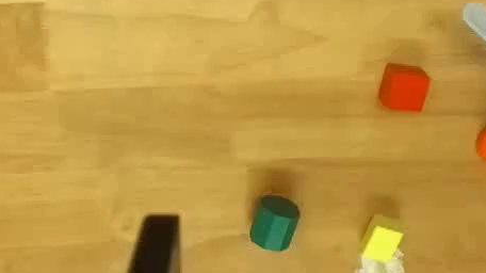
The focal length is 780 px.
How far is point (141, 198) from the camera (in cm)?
72.0
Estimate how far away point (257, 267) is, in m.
0.765
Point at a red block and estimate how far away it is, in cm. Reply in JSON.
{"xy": [405, 82], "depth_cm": 66.6}
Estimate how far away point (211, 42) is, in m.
0.665
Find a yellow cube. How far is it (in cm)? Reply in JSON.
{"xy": [382, 240], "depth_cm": 73.1}
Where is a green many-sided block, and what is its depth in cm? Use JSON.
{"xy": [277, 213], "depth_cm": 70.3}
